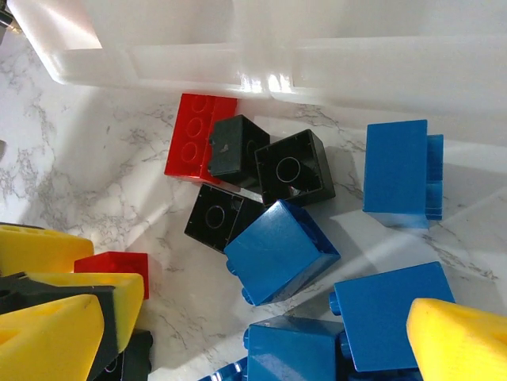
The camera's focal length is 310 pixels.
Taking min over x of the image's centre point and the marble, which would be picked, the centre or the object? the object
Starting a slow upward pan at the bottom of the picture, which would a viewer see before the other: the marble or the blue brick located at <289, 348>? the blue brick
If the blue lego located at <404, 174> started tipping sideways toward the marble, which side of the blue lego located at <404, 174>, left or right as the camera sees it, would need a brace? left
Is the sign of range_to(the blue brick located at <289, 348>) minus range_to(the marble) positive or negative? negative
Shifting the blue lego located at <404, 174> which way, left or right in the camera view, would widen the horizontal gap between it and the blue brick located at <289, 348>? right
With y measured downward from the top of the image, whose center has the lower y number, the marble or the blue brick located at <289, 348>? the marble
